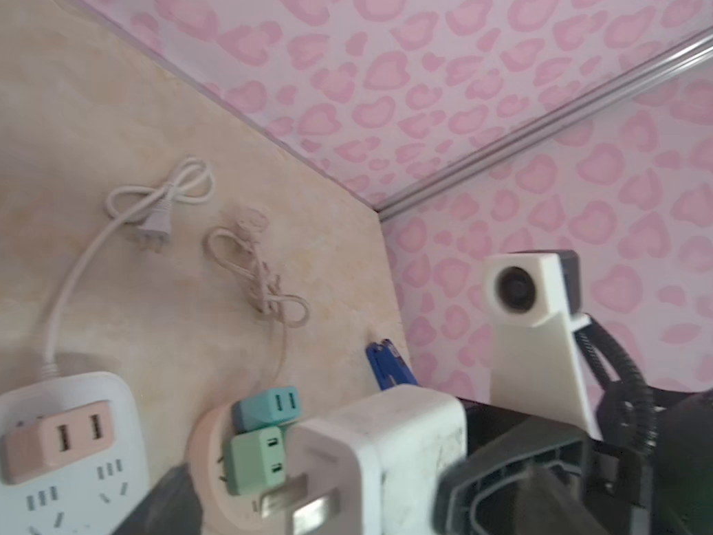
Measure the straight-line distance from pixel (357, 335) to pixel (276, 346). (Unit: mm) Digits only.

189

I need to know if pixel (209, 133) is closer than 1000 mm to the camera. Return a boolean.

True

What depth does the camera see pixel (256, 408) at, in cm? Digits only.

40.0

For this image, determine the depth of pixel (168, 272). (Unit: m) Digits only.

0.443

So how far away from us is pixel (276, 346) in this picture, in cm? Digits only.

54.1

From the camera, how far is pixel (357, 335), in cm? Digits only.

70.4

